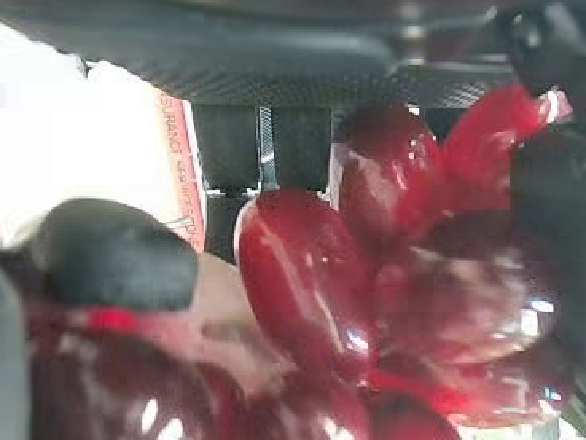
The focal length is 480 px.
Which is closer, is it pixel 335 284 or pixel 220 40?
pixel 220 40

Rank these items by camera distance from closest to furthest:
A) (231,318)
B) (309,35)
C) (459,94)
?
(309,35) < (459,94) < (231,318)

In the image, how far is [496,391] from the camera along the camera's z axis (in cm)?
8.6

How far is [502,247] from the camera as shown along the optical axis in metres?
0.079

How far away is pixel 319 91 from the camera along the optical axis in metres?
0.072

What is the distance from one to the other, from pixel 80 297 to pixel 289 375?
0.120ft

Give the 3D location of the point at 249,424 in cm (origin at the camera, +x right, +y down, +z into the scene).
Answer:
(-0.7, 3.5, 8.1)

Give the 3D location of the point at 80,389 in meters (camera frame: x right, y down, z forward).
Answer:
(-0.028, 0.023, 0.066)

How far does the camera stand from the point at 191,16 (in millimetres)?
50

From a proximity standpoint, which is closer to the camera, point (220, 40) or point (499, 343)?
point (220, 40)

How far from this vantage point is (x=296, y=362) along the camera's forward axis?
8.9 centimetres

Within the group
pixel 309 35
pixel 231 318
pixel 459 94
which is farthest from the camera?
pixel 231 318

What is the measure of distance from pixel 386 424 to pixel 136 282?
0.052 metres

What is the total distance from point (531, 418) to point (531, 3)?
7.3 centimetres

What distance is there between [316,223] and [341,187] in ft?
0.039

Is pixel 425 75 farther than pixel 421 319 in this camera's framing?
No

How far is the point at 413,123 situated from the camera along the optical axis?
0.304 ft

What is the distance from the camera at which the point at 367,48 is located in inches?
2.18

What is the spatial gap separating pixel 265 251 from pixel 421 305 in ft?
0.101

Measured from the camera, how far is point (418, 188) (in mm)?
93

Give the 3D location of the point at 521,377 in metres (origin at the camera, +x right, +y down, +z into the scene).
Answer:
(0.042, 0.028, 0.084)

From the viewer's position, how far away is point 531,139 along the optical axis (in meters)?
0.060

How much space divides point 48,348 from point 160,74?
0.040 m
